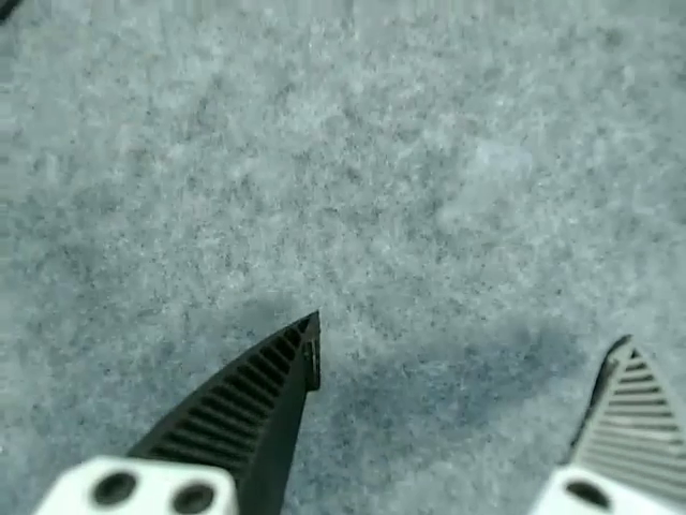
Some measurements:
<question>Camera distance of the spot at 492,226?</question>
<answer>About 128 mm</answer>
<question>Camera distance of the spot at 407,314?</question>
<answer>About 130 mm</answer>
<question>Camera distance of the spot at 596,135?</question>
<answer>About 125 mm</answer>
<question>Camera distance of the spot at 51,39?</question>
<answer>About 154 mm</answer>
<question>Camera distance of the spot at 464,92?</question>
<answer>About 131 mm</answer>
